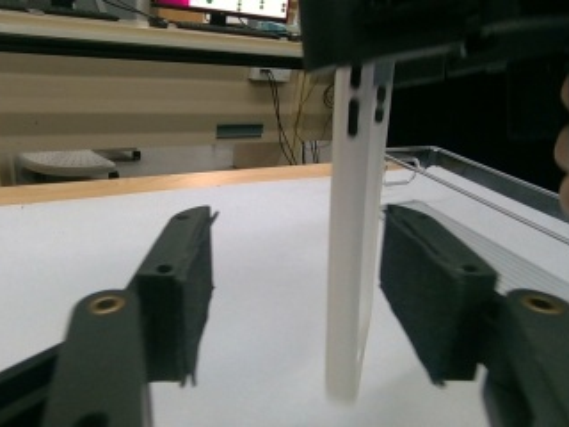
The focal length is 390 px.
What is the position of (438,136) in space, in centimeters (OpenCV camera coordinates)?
(50.8, -25.7, 131.6)

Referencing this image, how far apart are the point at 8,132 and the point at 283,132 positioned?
105.0 cm

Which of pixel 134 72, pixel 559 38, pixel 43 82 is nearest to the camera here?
pixel 559 38

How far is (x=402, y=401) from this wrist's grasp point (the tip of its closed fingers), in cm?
16.5

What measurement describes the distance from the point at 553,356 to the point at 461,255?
0.085 ft

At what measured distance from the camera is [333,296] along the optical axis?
4.59 inches

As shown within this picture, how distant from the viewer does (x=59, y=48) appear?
35.67 inches

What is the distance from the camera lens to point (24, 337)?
0.732ft

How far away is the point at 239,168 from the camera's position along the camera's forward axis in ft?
7.296

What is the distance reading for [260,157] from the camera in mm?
2023

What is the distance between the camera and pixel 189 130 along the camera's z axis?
1.512 m

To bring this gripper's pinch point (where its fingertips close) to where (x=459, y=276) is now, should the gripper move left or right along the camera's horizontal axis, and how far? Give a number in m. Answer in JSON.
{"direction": "right", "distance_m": 0.030}

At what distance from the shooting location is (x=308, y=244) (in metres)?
0.376

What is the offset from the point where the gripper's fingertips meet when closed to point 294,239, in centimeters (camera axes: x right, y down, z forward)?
(0.7, 1.8, 26.7)

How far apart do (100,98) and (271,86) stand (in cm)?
66.5

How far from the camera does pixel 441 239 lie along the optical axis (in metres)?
0.086

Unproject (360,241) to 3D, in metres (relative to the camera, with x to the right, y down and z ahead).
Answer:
(0.021, 0.008, 0.110)

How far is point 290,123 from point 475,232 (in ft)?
4.472

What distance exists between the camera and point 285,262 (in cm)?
34.2

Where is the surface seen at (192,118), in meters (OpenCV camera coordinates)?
(-0.361, -0.374, 1.496)

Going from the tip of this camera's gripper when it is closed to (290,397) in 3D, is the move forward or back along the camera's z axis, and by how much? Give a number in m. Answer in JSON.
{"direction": "forward", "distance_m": 0.103}

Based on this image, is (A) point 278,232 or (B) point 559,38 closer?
(B) point 559,38

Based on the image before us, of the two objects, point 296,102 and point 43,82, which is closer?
point 43,82

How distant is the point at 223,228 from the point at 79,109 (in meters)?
1.165

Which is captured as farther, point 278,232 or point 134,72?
point 134,72

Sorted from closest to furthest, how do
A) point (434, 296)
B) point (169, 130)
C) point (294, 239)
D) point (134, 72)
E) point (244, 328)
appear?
point (434, 296), point (244, 328), point (294, 239), point (134, 72), point (169, 130)

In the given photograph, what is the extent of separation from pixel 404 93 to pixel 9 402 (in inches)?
59.52
